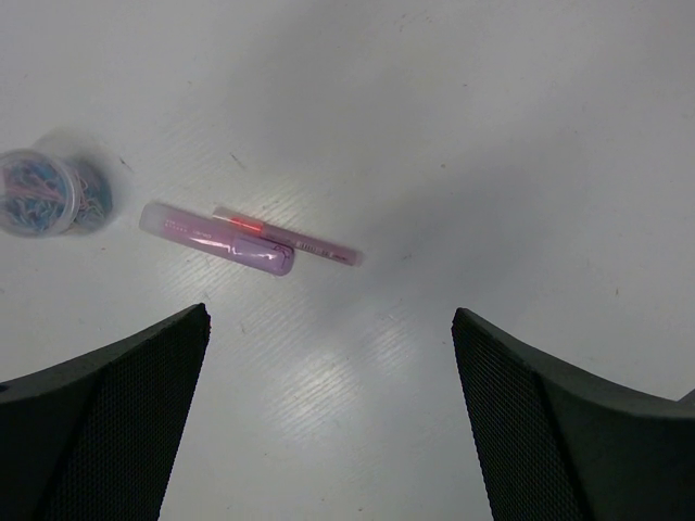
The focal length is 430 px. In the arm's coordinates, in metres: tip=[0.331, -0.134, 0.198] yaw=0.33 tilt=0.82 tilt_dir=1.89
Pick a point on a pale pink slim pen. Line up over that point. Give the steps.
Pale pink slim pen: at (244, 223)
Spot straight below the gripper: (337, 270)
Gap right in the picture: about -0.072 m
Gap up in the picture: about 0.036 m
Picture right, in the arm's axes = (cos(yaw), sin(yaw)) = (cos(0.33), sin(0.33)) = (0.946, 0.324)
Picture up, in the arm's axes = (-sin(yaw), cos(yaw)) = (-0.324, 0.946)
Move = gap right * picture right + gap up * picture up = -0.072 * (0.946, 0.324) + 0.036 * (-0.324, 0.946) = (-0.080, 0.011) m
New position = tip + move = (0.331, -0.134) + (-0.080, 0.011) = (0.251, -0.123) m
Distance to move = sqrt((-0.080)^2 + 0.011^2) = 0.081 m
Already lined up (within 0.02 m)? 0.081 >= 0.02, so no
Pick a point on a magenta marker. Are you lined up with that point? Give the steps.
Magenta marker: at (175, 225)
Spot straight below the gripper: (337, 270)
Gap right in the picture: about -0.126 m
Gap up in the picture: about 0.035 m
Picture right, in the arm's axes = (cos(yaw), sin(yaw)) = (cos(0.33), sin(0.33)) = (0.946, 0.324)
Picture up, in the arm's axes = (-sin(yaw), cos(yaw)) = (-0.324, 0.946)
Move = gap right * picture right + gap up * picture up = -0.126 * (0.946, 0.324) + 0.035 * (-0.324, 0.946) = (-0.131, -0.008) m
New position = tip + move = (0.331, -0.134) + (-0.131, -0.008) = (0.200, -0.142) m
Distance to move = sqrt((-0.131)^2 + (-0.008)^2) = 0.131 m
Lined up (within 0.02 m)? 0.131 >= 0.02, so no
